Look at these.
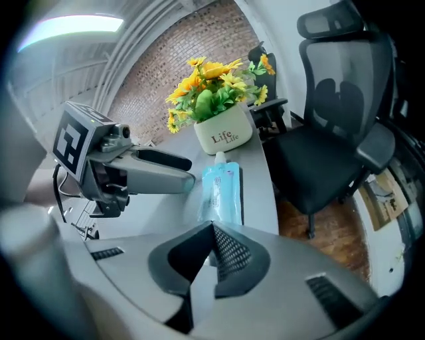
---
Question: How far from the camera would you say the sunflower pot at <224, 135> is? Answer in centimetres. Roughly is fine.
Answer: 19

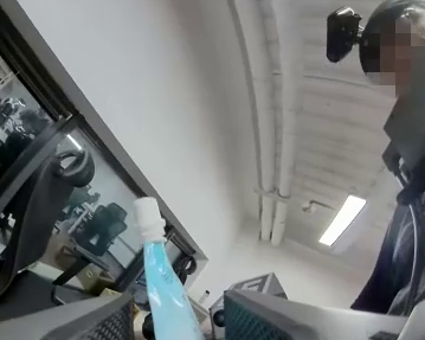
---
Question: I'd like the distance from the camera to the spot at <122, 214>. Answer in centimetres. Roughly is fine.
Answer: 147

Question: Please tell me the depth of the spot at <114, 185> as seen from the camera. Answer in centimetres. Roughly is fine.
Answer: 134

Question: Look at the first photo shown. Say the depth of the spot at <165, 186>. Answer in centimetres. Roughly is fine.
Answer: 11

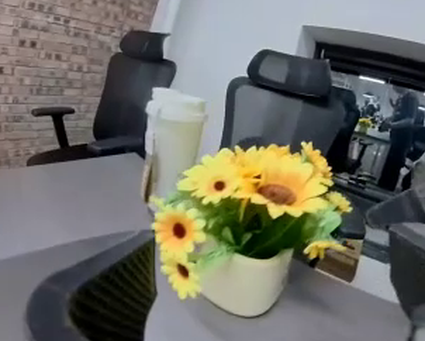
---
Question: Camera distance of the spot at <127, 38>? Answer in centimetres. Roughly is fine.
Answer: 102

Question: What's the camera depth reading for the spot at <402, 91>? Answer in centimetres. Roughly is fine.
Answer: 77

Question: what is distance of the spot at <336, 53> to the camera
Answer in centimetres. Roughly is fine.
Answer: 88

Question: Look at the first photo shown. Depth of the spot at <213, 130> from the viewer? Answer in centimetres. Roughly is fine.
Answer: 19

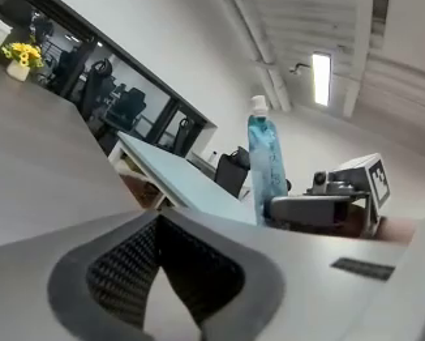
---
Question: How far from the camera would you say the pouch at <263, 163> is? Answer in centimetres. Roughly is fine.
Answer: 21

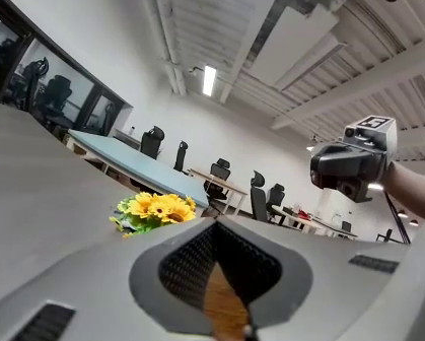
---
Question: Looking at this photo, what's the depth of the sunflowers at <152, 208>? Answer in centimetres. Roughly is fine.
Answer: 28

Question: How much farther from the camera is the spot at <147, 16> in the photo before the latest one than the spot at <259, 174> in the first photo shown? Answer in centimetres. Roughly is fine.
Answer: 139

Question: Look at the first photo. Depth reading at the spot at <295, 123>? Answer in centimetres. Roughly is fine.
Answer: 120

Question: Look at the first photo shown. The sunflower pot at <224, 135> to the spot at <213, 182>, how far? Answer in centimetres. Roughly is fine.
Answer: 10

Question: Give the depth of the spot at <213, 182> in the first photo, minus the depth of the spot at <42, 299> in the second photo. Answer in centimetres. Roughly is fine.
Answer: -26

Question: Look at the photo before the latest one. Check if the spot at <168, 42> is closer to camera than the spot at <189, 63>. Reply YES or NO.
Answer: YES

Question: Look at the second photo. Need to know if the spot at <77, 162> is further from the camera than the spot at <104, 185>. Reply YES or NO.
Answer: NO

